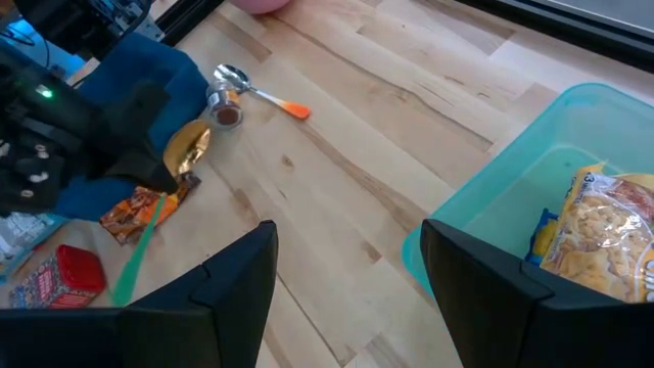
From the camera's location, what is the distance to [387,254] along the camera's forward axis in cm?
29.5

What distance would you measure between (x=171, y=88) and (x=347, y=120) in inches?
8.99

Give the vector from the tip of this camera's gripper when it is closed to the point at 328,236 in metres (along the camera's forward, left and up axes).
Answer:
(0.214, 0.007, -0.034)

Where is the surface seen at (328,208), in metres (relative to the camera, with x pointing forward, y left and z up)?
(0.336, -0.003, -0.025)

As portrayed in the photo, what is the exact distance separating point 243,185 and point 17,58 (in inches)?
8.60

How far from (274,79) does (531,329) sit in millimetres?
432

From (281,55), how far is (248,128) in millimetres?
119

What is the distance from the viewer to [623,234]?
0.597ft

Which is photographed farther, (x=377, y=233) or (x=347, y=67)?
(x=347, y=67)

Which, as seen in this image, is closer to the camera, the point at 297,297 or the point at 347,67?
the point at 297,297

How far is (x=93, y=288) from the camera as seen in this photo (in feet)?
1.254

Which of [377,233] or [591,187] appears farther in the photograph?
[377,233]

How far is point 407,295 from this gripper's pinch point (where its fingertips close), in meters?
0.191

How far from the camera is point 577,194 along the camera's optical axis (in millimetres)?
206

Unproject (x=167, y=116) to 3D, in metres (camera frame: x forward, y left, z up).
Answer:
(0.428, 0.204, 0.086)

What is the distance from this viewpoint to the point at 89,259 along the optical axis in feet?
1.341

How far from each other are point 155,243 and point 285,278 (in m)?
0.185

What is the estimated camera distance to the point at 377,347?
26.6 centimetres

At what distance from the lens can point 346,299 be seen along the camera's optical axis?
0.955 ft

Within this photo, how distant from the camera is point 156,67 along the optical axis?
0.525 m

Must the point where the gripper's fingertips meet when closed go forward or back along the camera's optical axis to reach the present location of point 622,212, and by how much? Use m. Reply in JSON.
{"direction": "forward", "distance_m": 0.080}

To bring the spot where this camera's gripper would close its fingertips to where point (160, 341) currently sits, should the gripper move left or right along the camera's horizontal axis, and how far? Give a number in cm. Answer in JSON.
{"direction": "left", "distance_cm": 3.2}

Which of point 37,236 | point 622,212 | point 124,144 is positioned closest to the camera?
point 622,212

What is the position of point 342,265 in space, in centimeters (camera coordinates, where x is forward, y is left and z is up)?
(30.6, -1.6, -7.6)

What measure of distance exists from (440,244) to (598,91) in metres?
0.213

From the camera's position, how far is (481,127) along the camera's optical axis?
12.35 inches

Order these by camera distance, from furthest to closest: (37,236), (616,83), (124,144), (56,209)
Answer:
(37,236) → (56,209) → (616,83) → (124,144)
